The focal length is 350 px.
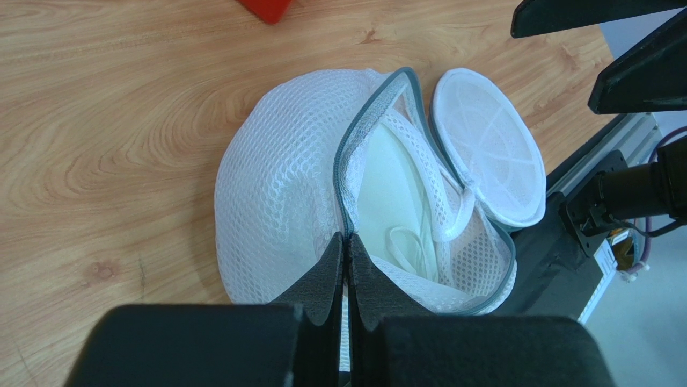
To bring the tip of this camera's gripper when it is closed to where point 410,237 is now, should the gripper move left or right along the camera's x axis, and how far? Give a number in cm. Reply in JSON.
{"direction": "right", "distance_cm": 4.2}

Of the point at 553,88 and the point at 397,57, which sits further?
the point at 553,88

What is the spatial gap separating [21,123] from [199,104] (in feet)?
0.283

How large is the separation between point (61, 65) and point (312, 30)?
16.5 centimetres

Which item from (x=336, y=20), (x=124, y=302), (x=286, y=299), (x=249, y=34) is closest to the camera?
(x=286, y=299)

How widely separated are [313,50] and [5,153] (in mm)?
196

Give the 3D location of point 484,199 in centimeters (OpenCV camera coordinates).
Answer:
(11.6, 0.2, 29.7)

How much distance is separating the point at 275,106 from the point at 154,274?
0.111 meters

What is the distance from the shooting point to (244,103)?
0.232 meters

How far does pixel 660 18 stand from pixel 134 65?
74.6 centimetres

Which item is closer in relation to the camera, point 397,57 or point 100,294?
point 100,294

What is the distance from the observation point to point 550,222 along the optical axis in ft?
1.265

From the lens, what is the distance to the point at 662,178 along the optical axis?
37.3cm

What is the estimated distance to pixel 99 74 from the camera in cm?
19.3

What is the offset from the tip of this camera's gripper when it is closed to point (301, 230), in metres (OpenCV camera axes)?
(-0.020, -0.004, 0.008)

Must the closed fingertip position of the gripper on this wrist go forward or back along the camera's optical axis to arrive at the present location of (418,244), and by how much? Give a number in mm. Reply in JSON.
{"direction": "forward", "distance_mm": 81}

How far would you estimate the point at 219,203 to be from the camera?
0.586 ft

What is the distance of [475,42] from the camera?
1.260ft

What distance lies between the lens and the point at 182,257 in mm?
195

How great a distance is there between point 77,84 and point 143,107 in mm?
33

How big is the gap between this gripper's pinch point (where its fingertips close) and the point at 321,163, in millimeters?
37

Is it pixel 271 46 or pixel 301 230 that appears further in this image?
pixel 271 46

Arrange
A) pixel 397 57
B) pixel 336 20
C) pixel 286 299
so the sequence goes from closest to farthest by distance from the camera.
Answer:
pixel 286 299 < pixel 336 20 < pixel 397 57

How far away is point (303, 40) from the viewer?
268 millimetres

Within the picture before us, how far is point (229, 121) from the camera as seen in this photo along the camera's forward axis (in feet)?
0.739

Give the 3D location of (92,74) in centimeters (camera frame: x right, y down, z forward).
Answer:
(-14.2, -6.8, 19.1)

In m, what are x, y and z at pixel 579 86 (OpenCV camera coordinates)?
(0.334, -0.159, 0.498)
